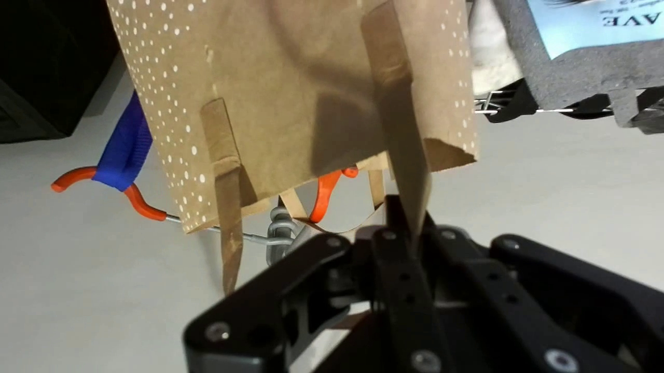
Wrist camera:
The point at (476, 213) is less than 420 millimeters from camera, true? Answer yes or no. no
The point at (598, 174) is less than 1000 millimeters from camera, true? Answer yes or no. yes
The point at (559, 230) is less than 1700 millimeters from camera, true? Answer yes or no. yes
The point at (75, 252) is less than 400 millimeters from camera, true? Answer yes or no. no
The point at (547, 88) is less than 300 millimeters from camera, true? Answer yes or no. no
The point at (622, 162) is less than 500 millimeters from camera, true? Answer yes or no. no
